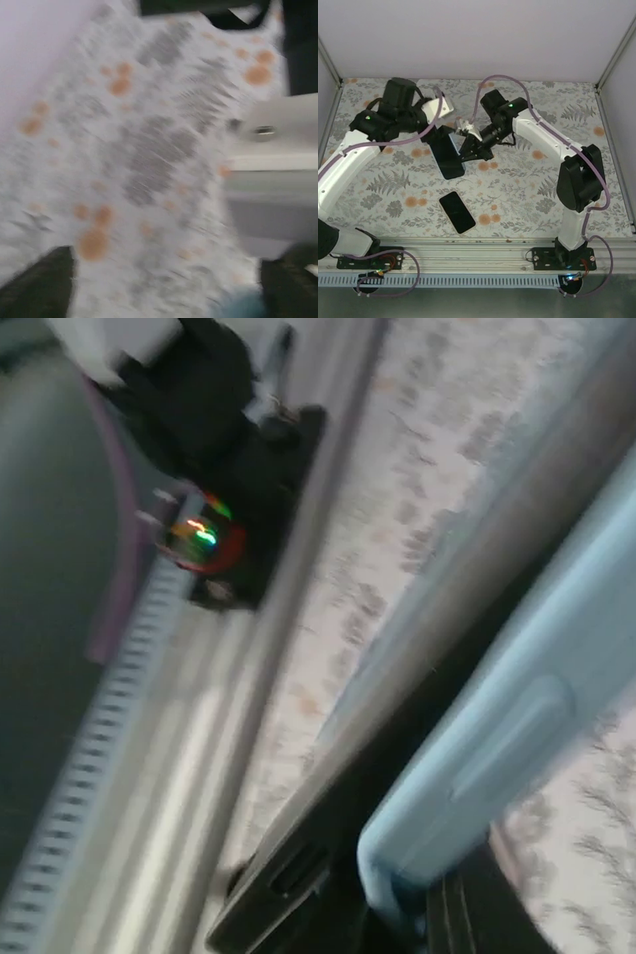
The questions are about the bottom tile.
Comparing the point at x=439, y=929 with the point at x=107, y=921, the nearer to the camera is the point at x=439, y=929.
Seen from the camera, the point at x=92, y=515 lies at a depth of 58.9cm.
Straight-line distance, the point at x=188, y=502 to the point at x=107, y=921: 29.0cm.
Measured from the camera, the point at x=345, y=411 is 49.2cm away.
